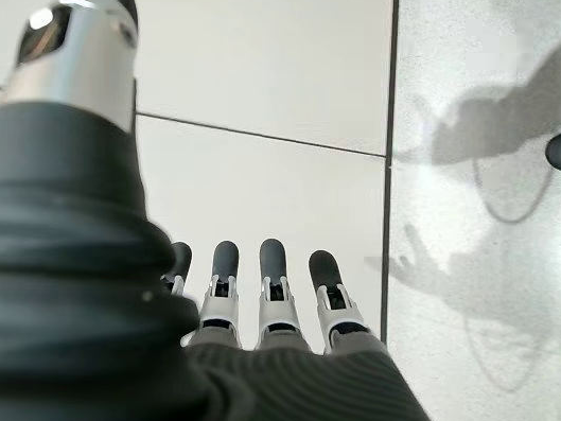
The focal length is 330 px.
Need the farther of the surface at x=228, y=177 and the surface at x=523, y=36 from the camera.
The surface at x=523, y=36

Tell me the distance from the viewpoint to the surface at x=501, y=203. In mm, please.
584 mm

Which is nearer in depth, the surface at x=143, y=87 or the surface at x=353, y=17?
The surface at x=143, y=87

What's the length of the vector from the surface at x=501, y=203 to the surface at x=143, y=87? In mm, please.
575 mm

